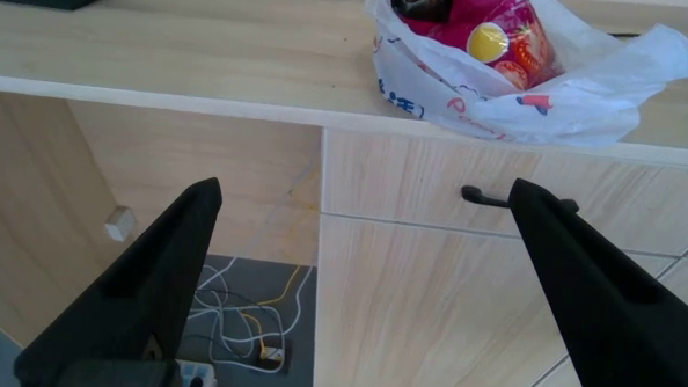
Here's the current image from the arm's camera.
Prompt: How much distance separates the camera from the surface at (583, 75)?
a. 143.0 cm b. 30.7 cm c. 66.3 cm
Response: b

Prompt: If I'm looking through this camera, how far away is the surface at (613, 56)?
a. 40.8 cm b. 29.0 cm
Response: b

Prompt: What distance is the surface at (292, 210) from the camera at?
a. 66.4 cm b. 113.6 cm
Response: b

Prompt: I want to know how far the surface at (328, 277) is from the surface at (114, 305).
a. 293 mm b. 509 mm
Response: b

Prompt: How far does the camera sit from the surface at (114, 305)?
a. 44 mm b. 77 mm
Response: b

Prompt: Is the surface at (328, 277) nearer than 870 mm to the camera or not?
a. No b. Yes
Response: b

